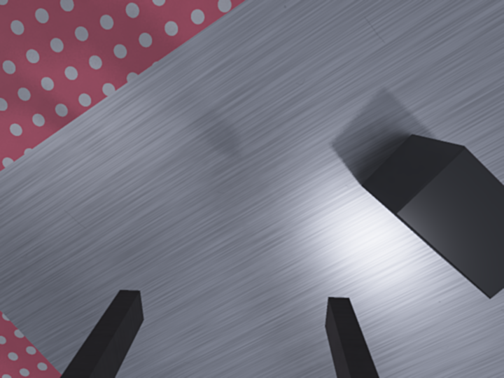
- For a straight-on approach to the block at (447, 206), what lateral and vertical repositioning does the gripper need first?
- 96mm to the right, then 23mm up
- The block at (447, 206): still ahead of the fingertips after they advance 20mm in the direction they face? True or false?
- true
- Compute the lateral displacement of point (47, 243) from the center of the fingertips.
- 135mm to the left
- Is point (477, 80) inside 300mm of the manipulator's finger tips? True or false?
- true
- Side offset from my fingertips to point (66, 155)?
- 113mm to the left
